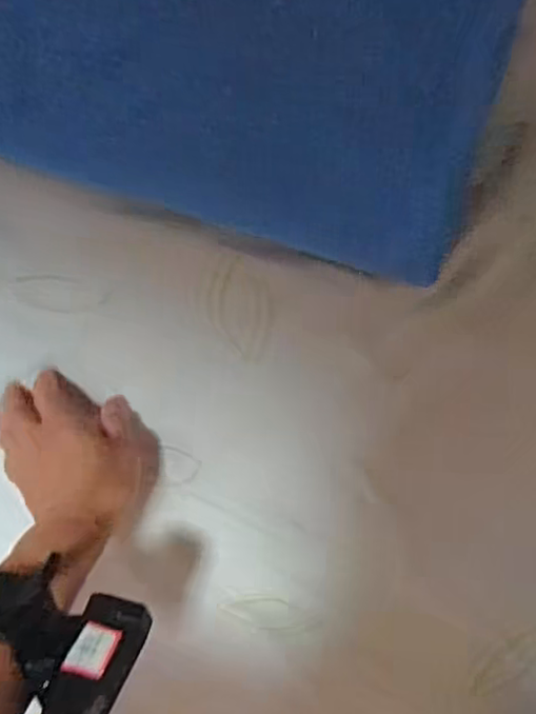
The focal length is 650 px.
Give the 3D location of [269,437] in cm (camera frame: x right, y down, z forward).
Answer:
(0.2, 6.1, 48.2)

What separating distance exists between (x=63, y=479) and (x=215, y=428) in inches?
4.61

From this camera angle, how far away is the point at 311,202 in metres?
0.46

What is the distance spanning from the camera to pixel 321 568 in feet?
1.59

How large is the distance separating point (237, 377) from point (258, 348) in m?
0.03

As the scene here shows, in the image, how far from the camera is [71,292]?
1.531 feet

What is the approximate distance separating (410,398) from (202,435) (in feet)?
0.50

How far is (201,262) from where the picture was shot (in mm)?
471

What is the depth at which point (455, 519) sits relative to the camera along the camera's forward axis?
0.47 metres

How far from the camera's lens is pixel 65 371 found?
473 mm

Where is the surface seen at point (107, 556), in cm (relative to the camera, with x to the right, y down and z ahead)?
(-10.8, 13.9, 45.0)

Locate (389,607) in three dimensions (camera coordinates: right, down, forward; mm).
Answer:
(93, 192, 477)

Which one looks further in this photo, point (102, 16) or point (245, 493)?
point (245, 493)

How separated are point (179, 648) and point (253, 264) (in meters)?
0.28

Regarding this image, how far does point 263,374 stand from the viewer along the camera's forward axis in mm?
478

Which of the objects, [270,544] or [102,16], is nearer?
[102,16]

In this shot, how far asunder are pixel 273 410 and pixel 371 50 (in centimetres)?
24.9

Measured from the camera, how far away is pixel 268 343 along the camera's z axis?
1.564 feet

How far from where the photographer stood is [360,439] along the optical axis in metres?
0.48

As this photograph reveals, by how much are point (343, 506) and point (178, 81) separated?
1.032ft
